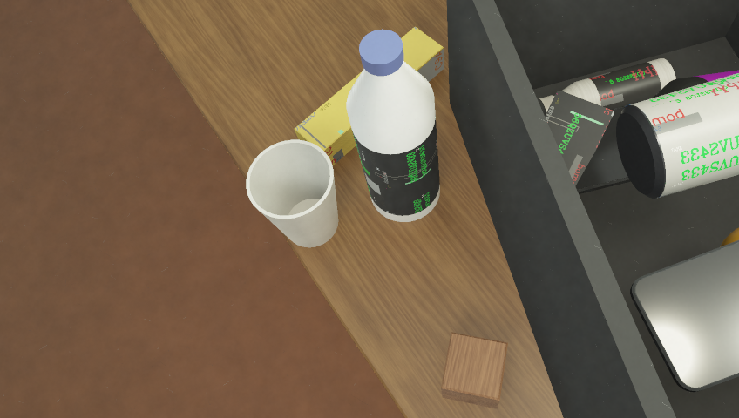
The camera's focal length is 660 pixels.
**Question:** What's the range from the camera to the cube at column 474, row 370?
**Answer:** It's 0.522 metres away.

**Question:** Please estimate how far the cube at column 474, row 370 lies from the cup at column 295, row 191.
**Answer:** I get 0.240 metres.

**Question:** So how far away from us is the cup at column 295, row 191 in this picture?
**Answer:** Estimated at 0.637 metres.

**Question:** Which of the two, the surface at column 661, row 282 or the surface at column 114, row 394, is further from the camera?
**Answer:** The more distant is the surface at column 114, row 394.

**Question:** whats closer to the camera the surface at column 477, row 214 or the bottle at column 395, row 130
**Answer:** The bottle at column 395, row 130.

